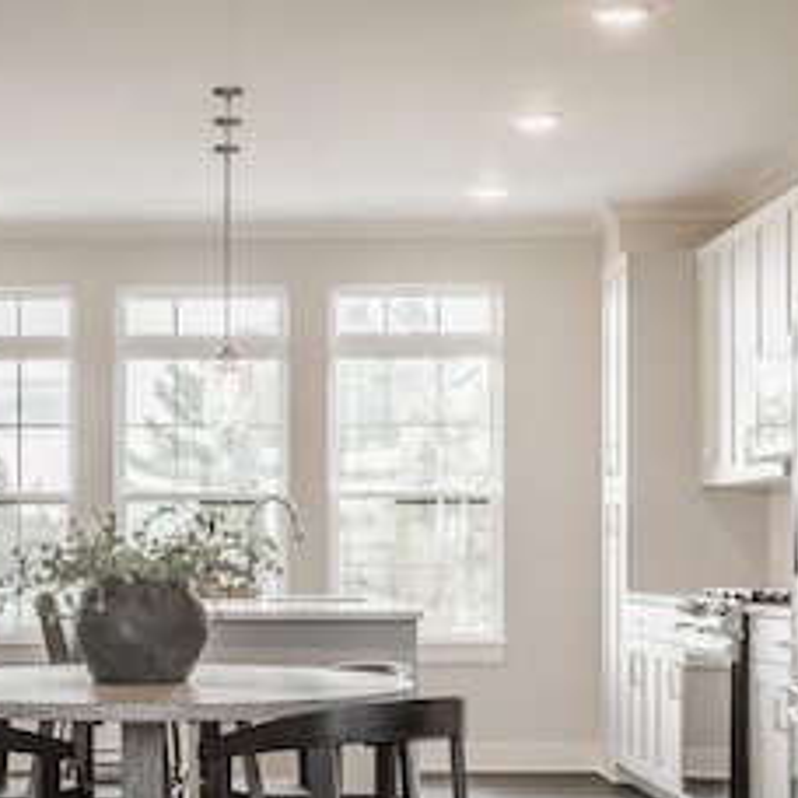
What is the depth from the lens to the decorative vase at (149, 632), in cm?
446.9
